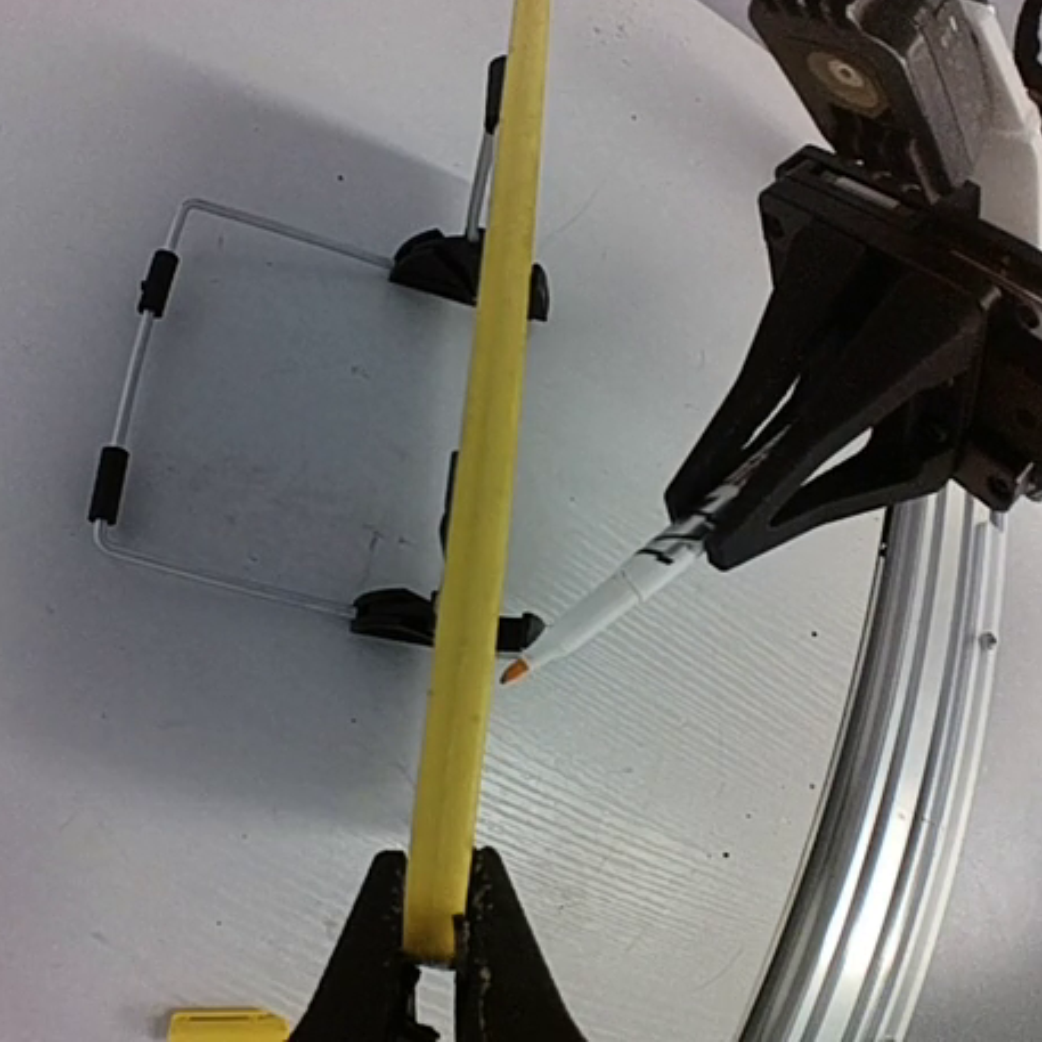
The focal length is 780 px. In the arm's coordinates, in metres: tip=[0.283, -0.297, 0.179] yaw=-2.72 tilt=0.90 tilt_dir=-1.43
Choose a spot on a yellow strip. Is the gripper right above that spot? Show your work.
Yellow strip: at (450, 778)
Where the gripper would land: (278, 822)
Error right in the image: about -0.011 m, ignoring height (the point only appears right of the landing spot because of the viewpoint)
Error up in the image: about 0.012 m
Image right, in the arm's axes = (cos(yaw), sin(yaw)) = (cos(-2.72), sin(-2.72)) = (-0.912, -0.409)
Image up, in the arm's axes = (-sin(yaw), cos(yaw)) = (0.409, -0.912)
Move = error right * image right + error up * image up = -0.011 * (-0.912, -0.409) + 0.012 * (0.409, -0.912) = (0.015, -0.006) m
New position = tip + move = (0.283, -0.297) + (0.015, -0.006) = (0.298, -0.303) m
Distance to move = sqrt(0.015^2 + (-0.006)^2) = 0.016 m
Lined up (within 0.02 m)? 0.016 < 0.02, so yes
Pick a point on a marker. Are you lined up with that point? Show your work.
Marker: at (673, 550)
Where the gripper would land: (278, 822)
Error right in the image: about 0.068 m
Error up in the image: about 0.063 m
Image right, in the arm's axes = (cos(yaw), sin(yaw)) = (cos(-2.72), sin(-2.72)) = (-0.912, -0.409)
Image up, in the arm's axes = (-sin(yaw), cos(yaw)) = (0.409, -0.912)
Move = error right * image right + error up * image up = 0.068 * (-0.912, -0.409) + 0.063 * (0.409, -0.912) = (-0.036, -0.085) m
New position = tip + move = (0.283, -0.297) + (-0.036, -0.085) = (0.247, -0.382) m
Distance to move = sqrt((-0.036)^2 + (-0.085)^2) = 0.092 m
Lined up (within 0.02 m)? 0.092 >= 0.02, so no
